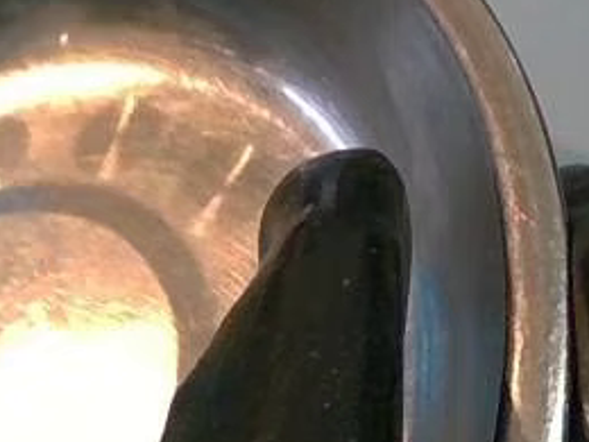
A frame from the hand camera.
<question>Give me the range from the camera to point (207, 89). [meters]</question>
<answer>approximately 0.155 meters</answer>
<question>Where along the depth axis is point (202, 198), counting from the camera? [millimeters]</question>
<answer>approximately 146 millimeters</answer>
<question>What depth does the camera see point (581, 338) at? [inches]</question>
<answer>approximately 2.9 inches</answer>
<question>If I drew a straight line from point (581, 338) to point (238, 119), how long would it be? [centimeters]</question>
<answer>approximately 8.8 centimeters</answer>
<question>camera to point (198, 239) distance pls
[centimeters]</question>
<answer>approximately 14.2 centimeters</answer>
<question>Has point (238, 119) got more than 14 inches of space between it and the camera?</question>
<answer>nope</answer>
